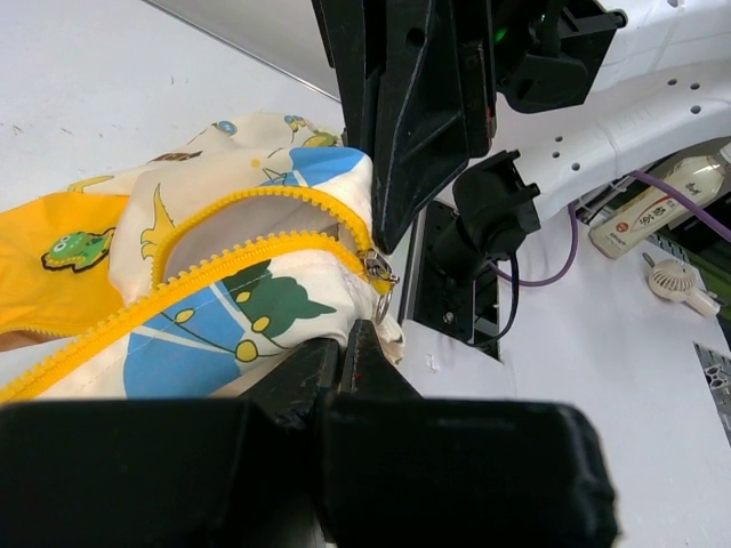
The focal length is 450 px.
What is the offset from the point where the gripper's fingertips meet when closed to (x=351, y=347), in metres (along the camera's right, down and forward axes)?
(0.002, 0.001, -0.034)

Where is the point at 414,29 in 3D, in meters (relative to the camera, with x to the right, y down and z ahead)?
(0.018, -0.093, 0.167)

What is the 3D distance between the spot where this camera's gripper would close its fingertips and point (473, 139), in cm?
11.7

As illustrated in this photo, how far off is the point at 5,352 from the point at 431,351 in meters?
0.349

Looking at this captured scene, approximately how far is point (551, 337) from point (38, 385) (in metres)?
0.547

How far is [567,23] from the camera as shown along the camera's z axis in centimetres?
27.3

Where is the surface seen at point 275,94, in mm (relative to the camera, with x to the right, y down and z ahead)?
(-120, -247, 599)

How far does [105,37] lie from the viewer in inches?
20.48

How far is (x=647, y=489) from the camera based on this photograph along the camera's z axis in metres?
0.490

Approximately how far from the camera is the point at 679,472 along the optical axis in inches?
20.79

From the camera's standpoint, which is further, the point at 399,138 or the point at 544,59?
the point at 544,59

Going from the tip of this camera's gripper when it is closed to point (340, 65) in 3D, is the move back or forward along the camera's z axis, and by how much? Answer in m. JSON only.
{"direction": "forward", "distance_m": 0.030}

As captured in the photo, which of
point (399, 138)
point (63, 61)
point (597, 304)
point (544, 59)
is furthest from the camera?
point (597, 304)

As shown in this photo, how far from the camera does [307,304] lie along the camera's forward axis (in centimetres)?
12.1

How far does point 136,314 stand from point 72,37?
53.3 cm

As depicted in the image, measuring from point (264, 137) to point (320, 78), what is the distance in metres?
0.238

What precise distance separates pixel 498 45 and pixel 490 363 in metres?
0.325

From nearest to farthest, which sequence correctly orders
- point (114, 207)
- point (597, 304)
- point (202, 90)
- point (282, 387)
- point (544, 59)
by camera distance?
point (282, 387) < point (544, 59) < point (114, 207) < point (202, 90) < point (597, 304)

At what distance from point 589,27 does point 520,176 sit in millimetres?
164

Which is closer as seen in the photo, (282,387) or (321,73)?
(282,387)

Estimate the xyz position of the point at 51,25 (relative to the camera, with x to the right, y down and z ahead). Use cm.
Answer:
(-34.8, -28.0, 49.3)

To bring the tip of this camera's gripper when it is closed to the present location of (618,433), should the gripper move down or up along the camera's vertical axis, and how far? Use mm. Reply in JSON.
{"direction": "down", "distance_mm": 165}

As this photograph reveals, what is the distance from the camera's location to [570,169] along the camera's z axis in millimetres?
405

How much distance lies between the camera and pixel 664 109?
0.376 m

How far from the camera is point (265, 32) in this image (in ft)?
2.184

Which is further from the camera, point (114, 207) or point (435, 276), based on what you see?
point (435, 276)

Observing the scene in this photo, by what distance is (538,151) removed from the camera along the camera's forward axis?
0.422m
